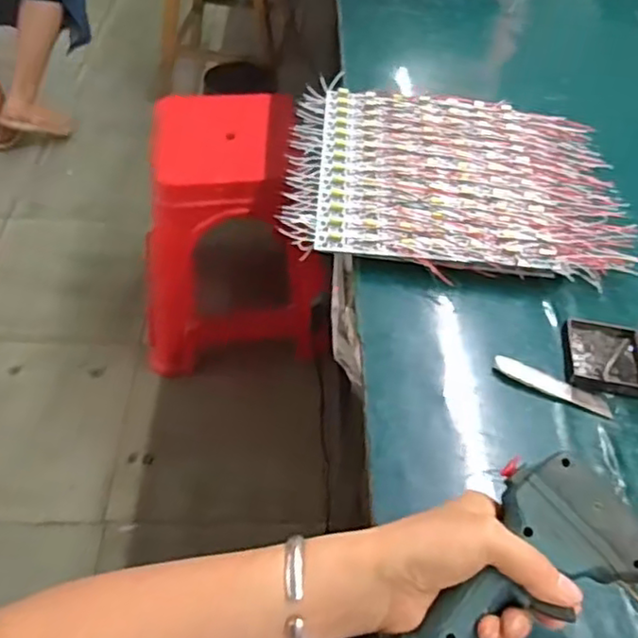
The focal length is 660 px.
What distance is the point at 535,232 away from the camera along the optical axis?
645 millimetres

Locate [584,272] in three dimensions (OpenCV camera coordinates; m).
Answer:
(0.271, -0.048, 0.657)

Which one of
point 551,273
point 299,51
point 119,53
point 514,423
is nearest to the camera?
point 514,423

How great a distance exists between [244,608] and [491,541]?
0.438 ft

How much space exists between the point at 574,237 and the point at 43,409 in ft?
3.545

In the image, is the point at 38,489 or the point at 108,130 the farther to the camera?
the point at 108,130

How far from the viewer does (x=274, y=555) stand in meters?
0.366

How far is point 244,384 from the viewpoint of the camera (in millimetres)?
1305

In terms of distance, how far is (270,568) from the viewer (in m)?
0.360

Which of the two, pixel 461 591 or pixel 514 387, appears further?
pixel 514 387

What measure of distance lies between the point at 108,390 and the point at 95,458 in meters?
0.147

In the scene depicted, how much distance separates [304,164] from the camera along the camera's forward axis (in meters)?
0.746

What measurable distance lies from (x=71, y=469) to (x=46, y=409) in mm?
142

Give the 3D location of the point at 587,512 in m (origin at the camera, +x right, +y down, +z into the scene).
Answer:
(0.156, 0.111, 0.380)

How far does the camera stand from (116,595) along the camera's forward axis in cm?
34.6

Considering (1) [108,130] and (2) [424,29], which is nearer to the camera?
(2) [424,29]

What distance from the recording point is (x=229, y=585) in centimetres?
35.2

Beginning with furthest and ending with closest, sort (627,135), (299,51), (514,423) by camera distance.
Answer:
(299,51), (627,135), (514,423)

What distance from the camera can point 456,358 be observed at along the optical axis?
0.583 metres

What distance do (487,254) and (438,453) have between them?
213mm

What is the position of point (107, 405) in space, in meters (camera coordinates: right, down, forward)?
(-0.423, 0.172, 1.347)

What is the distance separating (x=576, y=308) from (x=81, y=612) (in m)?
0.493

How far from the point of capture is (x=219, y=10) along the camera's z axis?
2.390 meters
